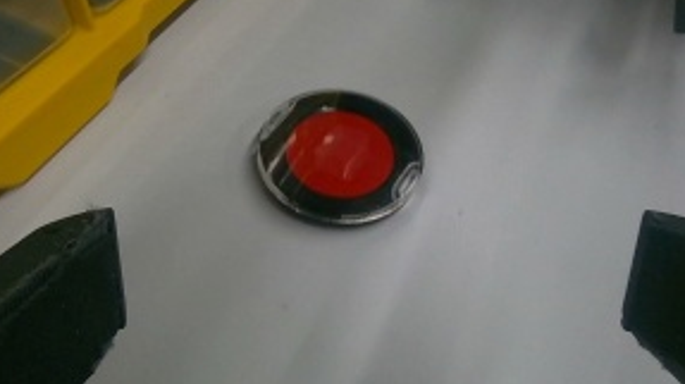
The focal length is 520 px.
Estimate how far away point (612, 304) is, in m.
0.17
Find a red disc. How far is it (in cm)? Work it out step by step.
Pixel: (340, 151)
Opposite edges: (287, 153), (392, 153)
Size in the image = 392 - 287 = 105 px
Physical size ≈ 3.9 cm
Distance = focal length · physical size / size in the image = 520 · 3.9 / 105 = 19.3 cm
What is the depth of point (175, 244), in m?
0.17
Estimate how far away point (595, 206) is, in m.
0.20
